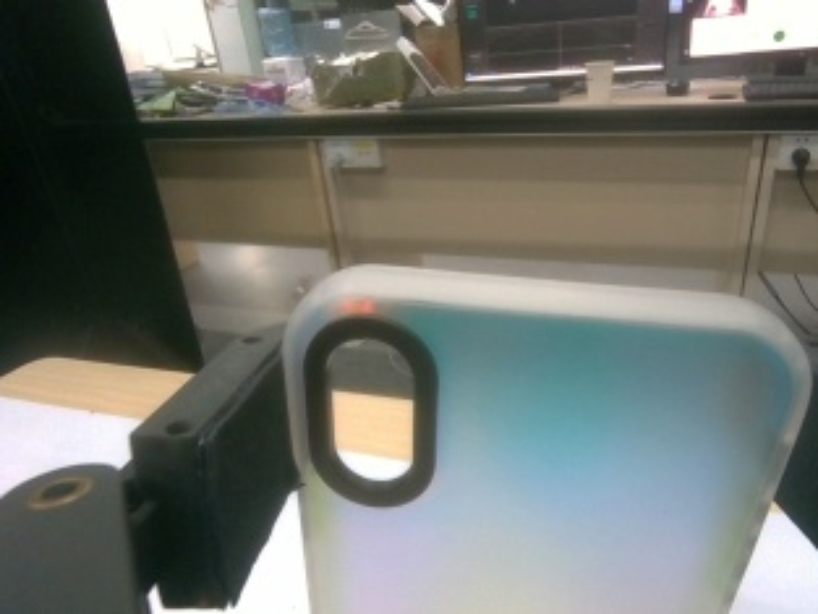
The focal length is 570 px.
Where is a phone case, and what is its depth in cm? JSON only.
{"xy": [615, 398], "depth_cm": 7.6}
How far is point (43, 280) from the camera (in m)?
1.356
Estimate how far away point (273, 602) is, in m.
0.312
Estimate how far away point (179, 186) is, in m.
1.850
